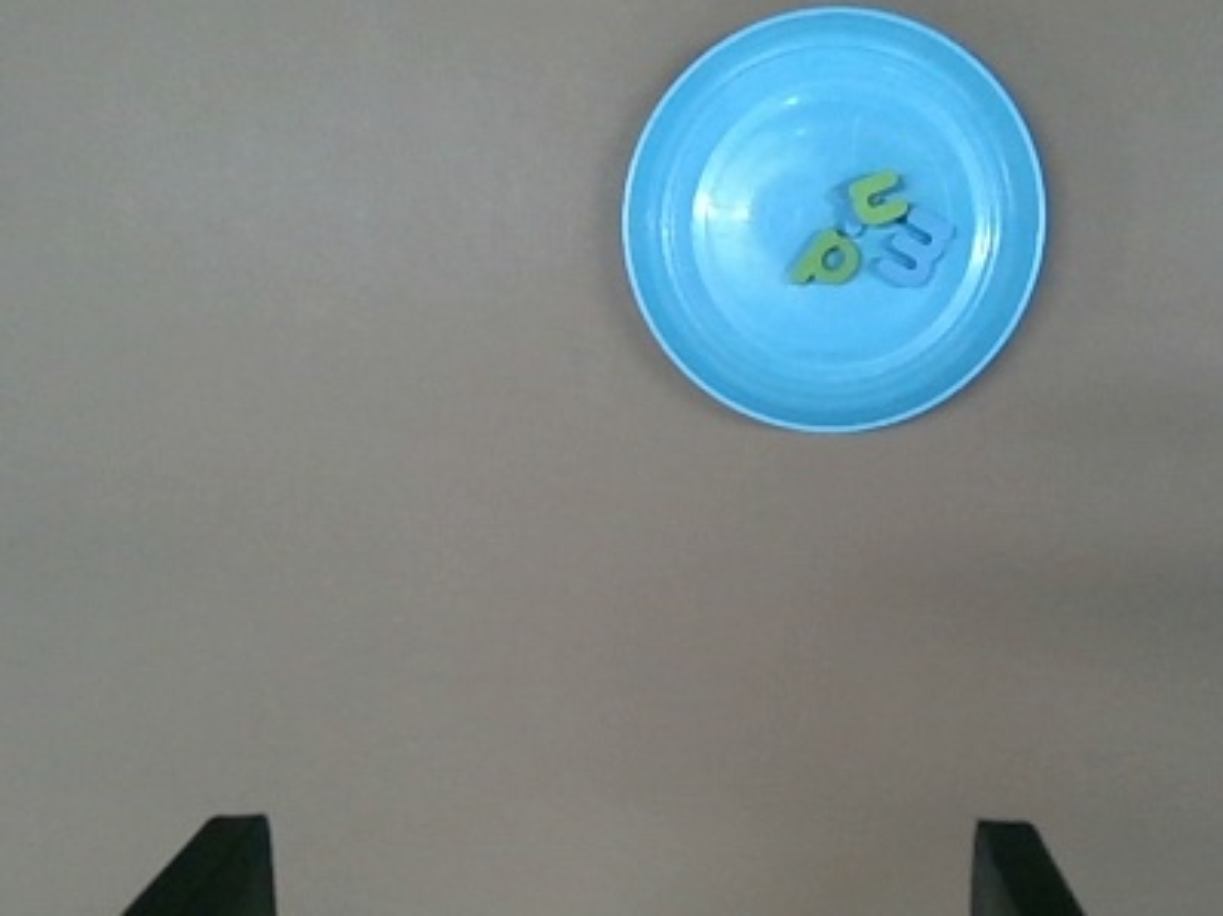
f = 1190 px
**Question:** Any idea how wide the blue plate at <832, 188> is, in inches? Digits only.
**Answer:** 7.8

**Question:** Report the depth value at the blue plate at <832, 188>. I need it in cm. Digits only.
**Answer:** 57.9

